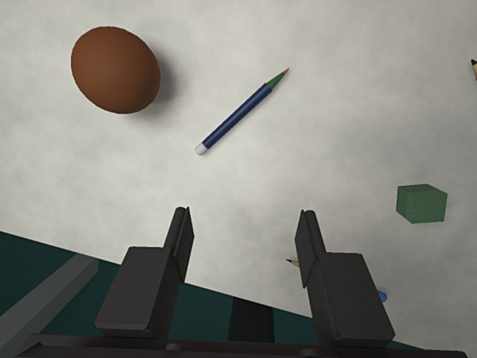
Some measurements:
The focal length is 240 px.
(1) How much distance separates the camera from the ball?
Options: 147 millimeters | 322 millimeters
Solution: 147 millimeters
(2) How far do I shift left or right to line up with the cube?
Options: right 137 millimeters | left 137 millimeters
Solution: right 137 millimeters
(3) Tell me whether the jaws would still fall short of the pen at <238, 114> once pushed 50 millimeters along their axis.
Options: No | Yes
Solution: Yes
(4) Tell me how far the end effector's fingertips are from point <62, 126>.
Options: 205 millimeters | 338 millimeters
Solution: 205 millimeters
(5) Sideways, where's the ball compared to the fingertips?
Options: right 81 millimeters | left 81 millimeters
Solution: left 81 millimeters
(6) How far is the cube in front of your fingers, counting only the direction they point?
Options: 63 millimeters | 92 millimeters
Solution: 63 millimeters
